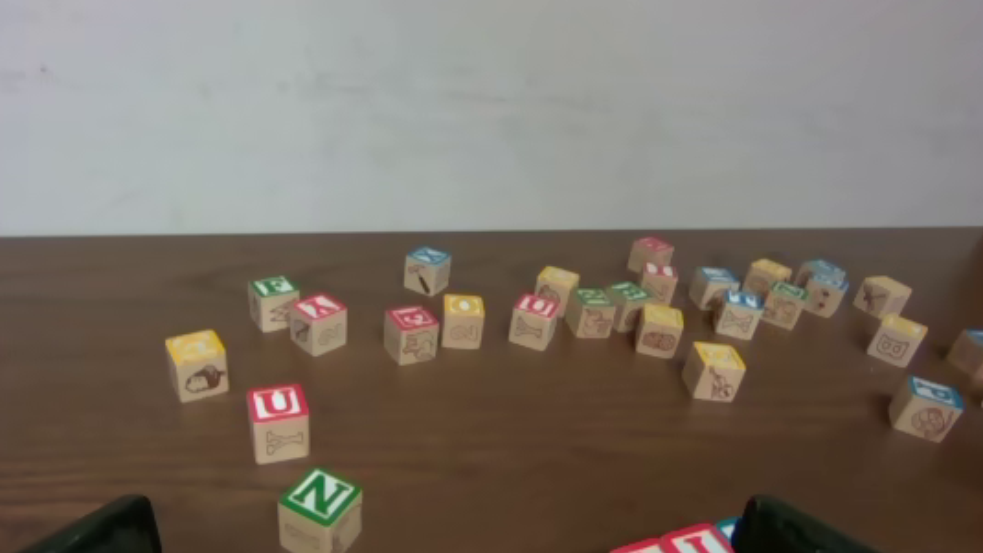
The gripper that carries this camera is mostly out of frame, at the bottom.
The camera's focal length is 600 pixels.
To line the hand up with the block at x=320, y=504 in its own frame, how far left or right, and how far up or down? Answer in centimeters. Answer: The in-plane displacement from the gripper axis to the block at x=320, y=504 amounts to 5.5 cm left and 12.5 cm down.
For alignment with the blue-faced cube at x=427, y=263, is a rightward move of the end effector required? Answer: nope
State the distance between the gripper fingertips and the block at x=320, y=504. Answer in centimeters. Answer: 19.3 cm in a straight line.
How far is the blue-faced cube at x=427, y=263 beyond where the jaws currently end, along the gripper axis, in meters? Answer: It's 0.404 m.
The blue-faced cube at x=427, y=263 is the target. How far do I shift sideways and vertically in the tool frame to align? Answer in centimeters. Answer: The gripper should go 1.3 cm left and 10.9 cm down.
